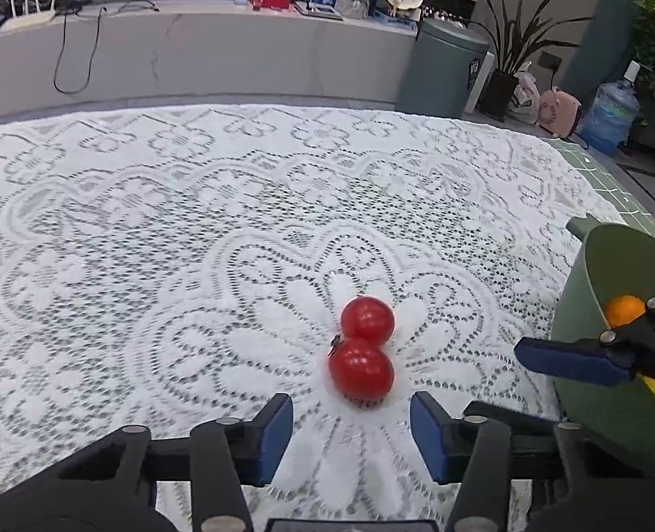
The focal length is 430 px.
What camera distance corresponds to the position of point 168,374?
0.665 ft

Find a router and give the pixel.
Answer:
(32,18)

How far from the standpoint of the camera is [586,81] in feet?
6.634

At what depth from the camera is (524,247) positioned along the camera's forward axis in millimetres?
352

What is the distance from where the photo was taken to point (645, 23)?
1.686 metres

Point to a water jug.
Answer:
(608, 116)

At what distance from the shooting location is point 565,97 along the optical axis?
177.9 centimetres

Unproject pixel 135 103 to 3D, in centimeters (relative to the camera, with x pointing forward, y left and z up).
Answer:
(125.0, 63.2, 54.3)

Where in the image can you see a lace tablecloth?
(118, 237)

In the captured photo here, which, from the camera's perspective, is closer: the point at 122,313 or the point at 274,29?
the point at 122,313

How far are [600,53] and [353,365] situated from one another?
263.1 cm

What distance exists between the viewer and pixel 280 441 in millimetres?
116

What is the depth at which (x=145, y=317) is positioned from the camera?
224 millimetres

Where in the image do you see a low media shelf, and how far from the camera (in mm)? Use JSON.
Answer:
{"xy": [164, 38], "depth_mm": 1176}

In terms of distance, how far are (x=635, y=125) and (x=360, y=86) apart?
5.747ft

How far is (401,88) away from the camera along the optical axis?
155.6 cm

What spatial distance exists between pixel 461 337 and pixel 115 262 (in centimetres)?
22.4

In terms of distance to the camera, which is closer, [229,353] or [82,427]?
[82,427]

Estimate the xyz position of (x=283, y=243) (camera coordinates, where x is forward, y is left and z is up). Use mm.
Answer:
(289, 30, 15)

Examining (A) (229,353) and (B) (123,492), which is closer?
(B) (123,492)

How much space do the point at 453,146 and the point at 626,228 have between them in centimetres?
24.8
